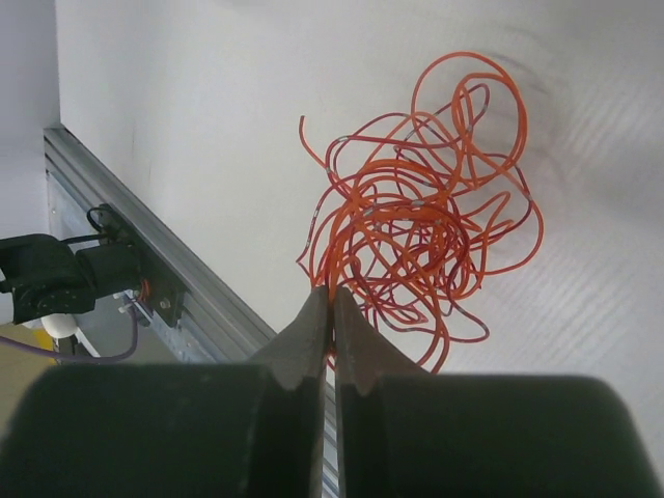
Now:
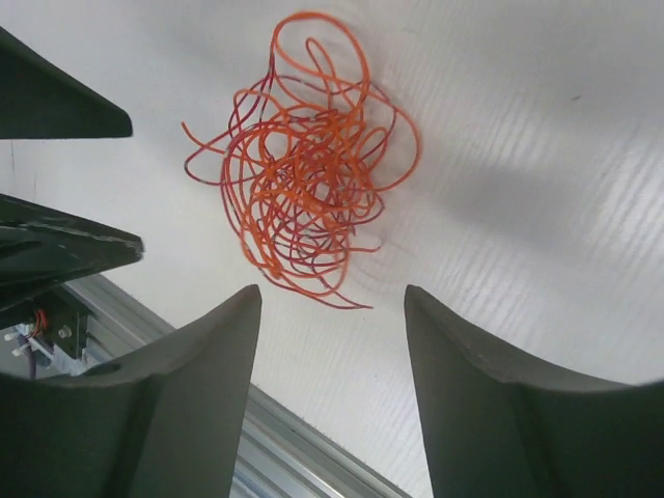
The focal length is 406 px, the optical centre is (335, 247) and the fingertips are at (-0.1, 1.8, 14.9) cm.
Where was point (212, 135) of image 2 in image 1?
[324, 145]
